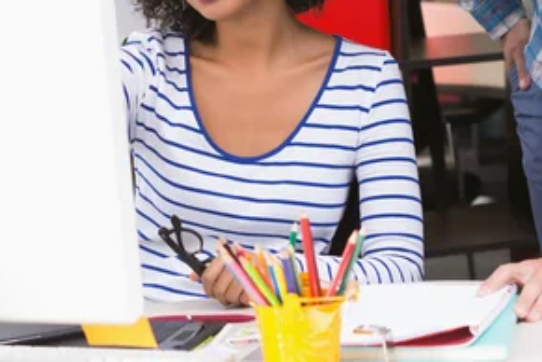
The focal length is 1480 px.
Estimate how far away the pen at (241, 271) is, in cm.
127.2
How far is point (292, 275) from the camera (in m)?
1.286
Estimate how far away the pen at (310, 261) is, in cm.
127.3
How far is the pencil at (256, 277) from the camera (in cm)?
127.4
